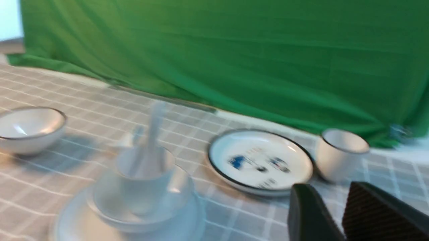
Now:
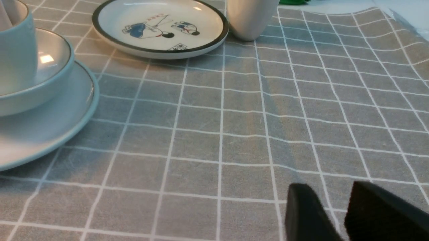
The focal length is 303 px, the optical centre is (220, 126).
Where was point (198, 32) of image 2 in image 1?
[288, 170]
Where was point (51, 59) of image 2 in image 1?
[175, 190]
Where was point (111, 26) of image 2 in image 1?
[219, 157]
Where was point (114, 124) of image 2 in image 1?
out of view
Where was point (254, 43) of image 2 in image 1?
[337, 185]
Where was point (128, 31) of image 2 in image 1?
[233, 163]
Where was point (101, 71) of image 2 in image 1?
[205, 196]
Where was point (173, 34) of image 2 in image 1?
[266, 169]
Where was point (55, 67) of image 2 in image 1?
[177, 197]
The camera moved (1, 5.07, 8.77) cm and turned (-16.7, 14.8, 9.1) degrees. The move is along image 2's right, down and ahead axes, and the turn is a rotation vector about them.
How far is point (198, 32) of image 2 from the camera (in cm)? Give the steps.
Match in image 1: (288, 170)
Lens distortion: small
With the camera's turn undone = (288, 170) rotated by (16.7, -14.8, -9.1) degrees = (207, 76)
Disparity in y = 76 - 32 = 44 px
Pixels from centre = 76 - 126 = -50 px
Depth = (focal length * move down - pixels from centre * move ahead) / disparity = (303 * 5.07 - (-50) * 8.77) / 44 = (1536.21 - (-438.5)) / 44 = 1974.71 / 44 = 44.9 cm
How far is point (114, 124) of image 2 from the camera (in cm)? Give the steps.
Match in image 1: out of view, so can't triangulate
Estimated depth ≈ 30.9 cm
